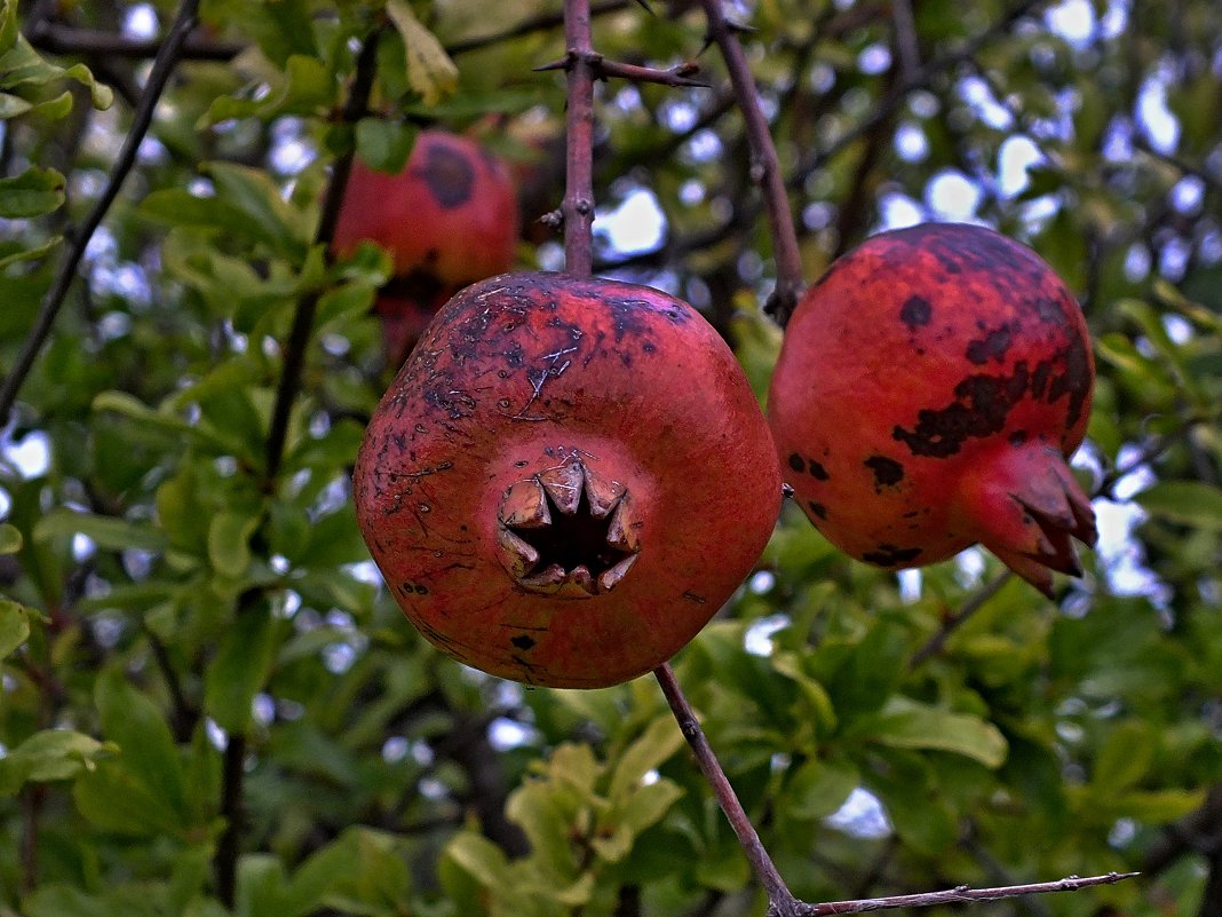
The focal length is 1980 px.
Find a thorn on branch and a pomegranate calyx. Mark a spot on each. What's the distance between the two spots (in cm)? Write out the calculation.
Thorn on branch: pixel (628, 70), depth: about 43.9 cm
Pomegranate calyx: pixel (568, 531), depth: about 39.0 cm
Difference across the image: about 10.1 cm
Depth difference = 43.9 - 39.0 = 4.9 cm
Distance = sqrt(difference across the image^2 + depth difference^2) = sqrt(10.1^2 + 4.9^2) = 11.2 cm
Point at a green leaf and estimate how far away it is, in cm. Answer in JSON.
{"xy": [935, 732], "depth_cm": 57.7}
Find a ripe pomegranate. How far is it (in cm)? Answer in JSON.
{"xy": [566, 479], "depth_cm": 38.3}
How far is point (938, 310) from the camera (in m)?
0.437
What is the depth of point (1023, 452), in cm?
44.1
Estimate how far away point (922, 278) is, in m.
0.443
